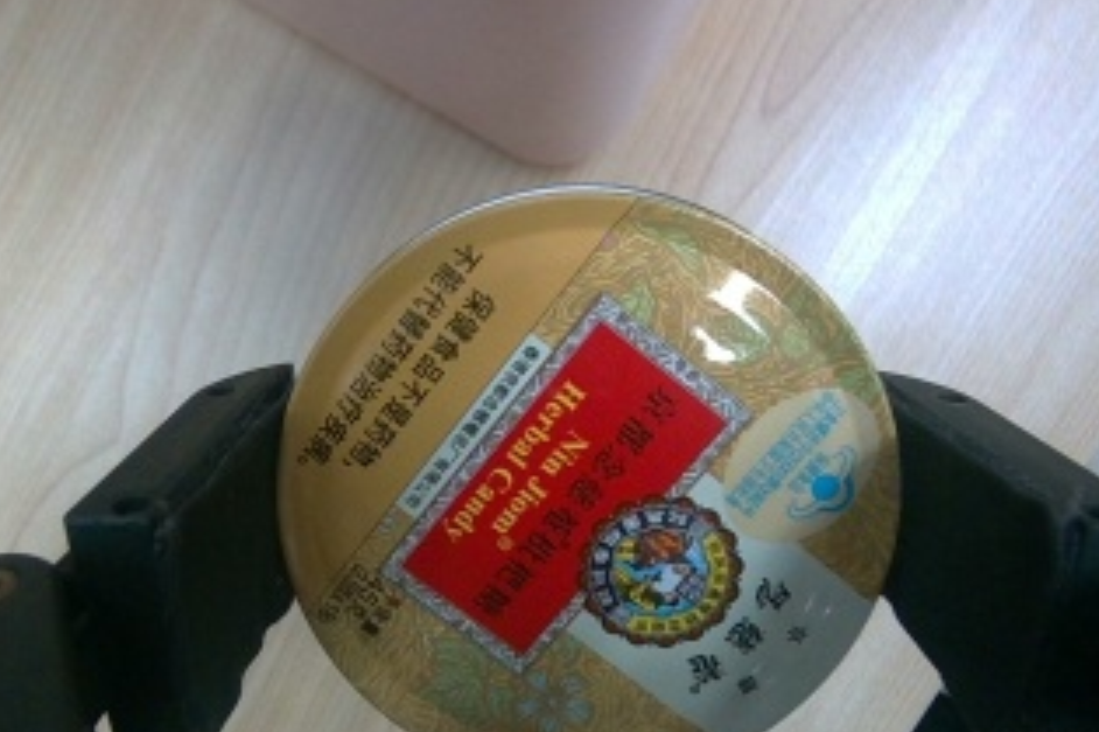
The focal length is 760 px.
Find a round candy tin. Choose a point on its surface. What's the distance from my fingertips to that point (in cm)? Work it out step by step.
Where the fingertips would meet: pixel (568, 443), depth ≈ 11.4 cm
Round candy tin: pixel (589, 439), depth ≈ 8.0 cm
Ahead = object depth - fingertip depth = 8.0 - 11.4 = -3.4 cm
Right of the fingertips ≈ -0.1 cm
Down from the fingertips ≈ -0.3 cm
Distance = √(ahead² + right² + down²) = √((-3.4)² + (-0.1)² + (-0.3)²) = 3.4 cm
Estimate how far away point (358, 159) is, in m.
0.21
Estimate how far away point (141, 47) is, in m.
0.21
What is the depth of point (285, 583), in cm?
8.9
